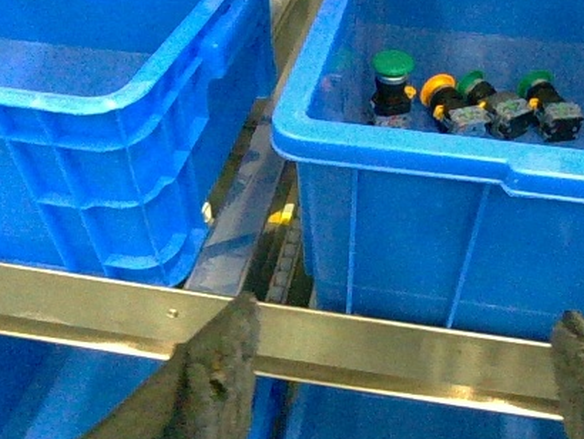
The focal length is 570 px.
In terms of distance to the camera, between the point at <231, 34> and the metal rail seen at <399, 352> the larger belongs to the point at <231, 34>.
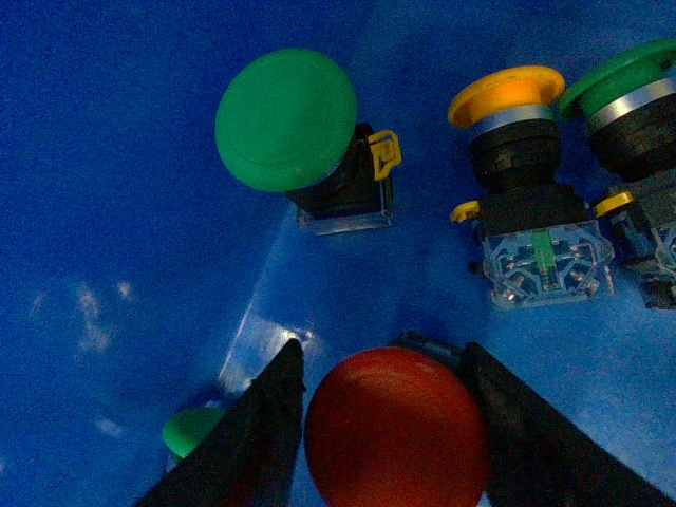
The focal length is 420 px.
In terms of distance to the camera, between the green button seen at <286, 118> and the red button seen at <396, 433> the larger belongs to the green button.
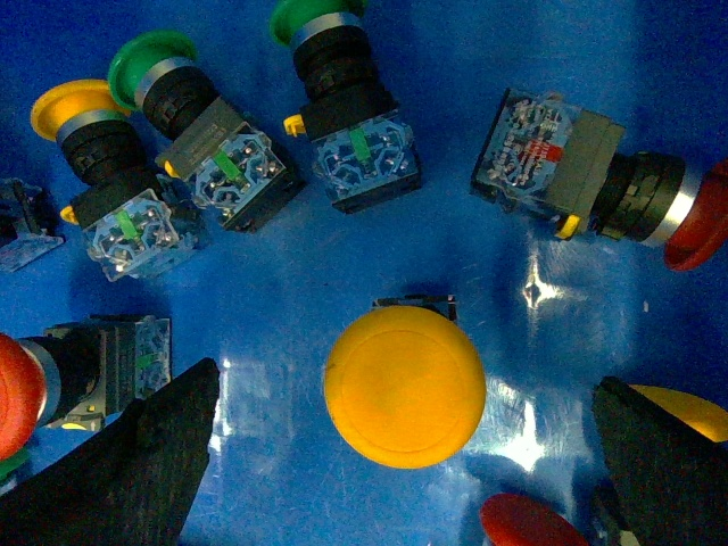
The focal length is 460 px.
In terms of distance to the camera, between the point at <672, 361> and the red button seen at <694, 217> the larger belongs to the point at <672, 361>.
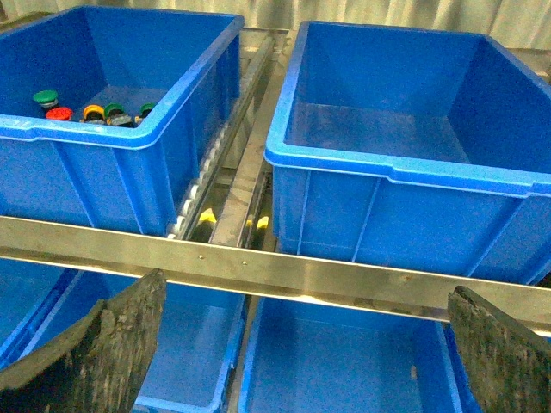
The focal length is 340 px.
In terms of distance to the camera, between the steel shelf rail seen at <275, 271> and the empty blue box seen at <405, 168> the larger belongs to the steel shelf rail.
